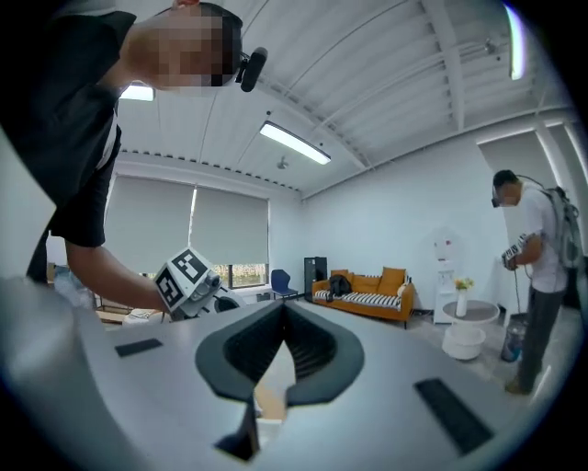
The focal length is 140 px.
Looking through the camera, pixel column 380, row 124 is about 1.53 m away.
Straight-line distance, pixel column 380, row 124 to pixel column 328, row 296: 2.95 m.
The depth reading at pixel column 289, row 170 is 2.89 m.
